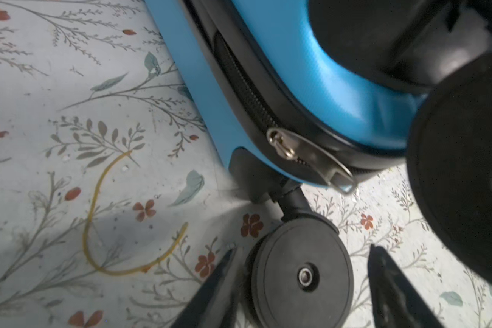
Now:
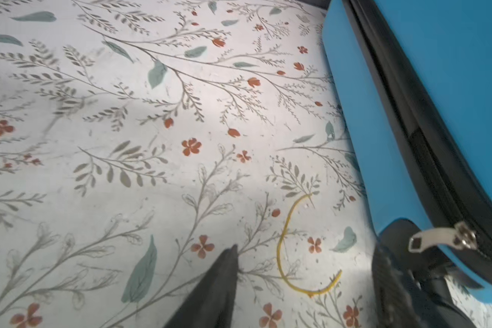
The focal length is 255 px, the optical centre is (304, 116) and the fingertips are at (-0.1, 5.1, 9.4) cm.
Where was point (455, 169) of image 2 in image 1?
[256, 69]
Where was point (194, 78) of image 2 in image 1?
out of view
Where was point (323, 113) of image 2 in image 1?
[139, 43]
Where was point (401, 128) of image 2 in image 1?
[203, 36]
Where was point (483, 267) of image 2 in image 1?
[306, 171]
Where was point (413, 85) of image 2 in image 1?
out of view
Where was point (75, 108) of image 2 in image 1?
out of view
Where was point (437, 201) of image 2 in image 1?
[249, 114]
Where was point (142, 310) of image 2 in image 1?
out of view
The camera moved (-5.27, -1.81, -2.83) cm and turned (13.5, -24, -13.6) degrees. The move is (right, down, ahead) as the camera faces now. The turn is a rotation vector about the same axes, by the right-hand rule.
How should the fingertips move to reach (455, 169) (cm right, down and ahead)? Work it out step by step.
In image 1: (256, 69)
Lens distortion: small
Corrected for the turn = (256, 69) rotated by (-13.5, 24, 13.6) degrees = (369, 133)
Shift in x = 369 − 455 = -86 px
Pixels from centre = 369 − 304 = 65 px
Depth = (focal length × move right − pixels from centre × move ahead) ÷ shift = (255 × (-5.27) − 65 × (-2.83)) ÷ (-86) = (-1343.85 − (-183.95)) ÷ (-86) = -1159.9 ÷ (-86) = 13.5 cm
Right of the camera ≈ 8.0 cm
Down from the camera ≈ 2.6 cm
From the fingertips = (right, down, depth) − fingertips = (8.0, 2.6, 13.5) − (-0.1, 5.1, 9.4) = (8.1, -2.5, 4.1) cm
Between the fingers? no
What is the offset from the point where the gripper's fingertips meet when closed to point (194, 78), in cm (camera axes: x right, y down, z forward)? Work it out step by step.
In image 1: out of view, so can't triangulate
Depth ≈ 27.1 cm
Right of the camera ≈ -11.7 cm
Down from the camera ≈ -3.8 cm
From the fingertips = (right, down, depth) − fingertips = (-11.7, -3.8, 27.1) − (-0.1, 5.1, 9.4) = (-11.6, -8.9, 17.7) cm
Between the fingers? no
